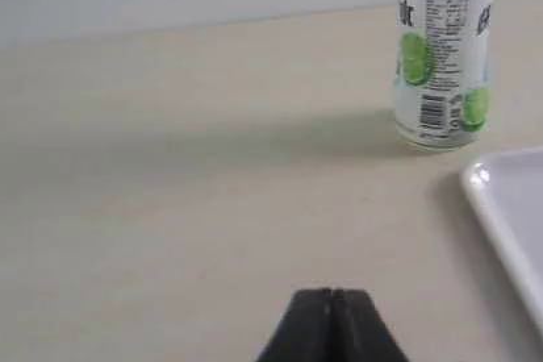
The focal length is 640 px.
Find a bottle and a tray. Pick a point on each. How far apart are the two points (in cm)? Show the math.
Bottle: pixel (441, 50), depth ≈ 40.5 cm
Tray: pixel (502, 229), depth ≈ 37.0 cm
Gap in the image plane ≈ 11.2 cm
Depth gap = 40.5 − 37.0 = 3.5 cm
Total distance = √(gap in the image plane² + depth gap²) = √(11.2² + 3.5²) = 11.7 cm
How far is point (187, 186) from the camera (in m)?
0.434
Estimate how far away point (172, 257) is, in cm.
37.7
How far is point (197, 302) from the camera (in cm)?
34.7
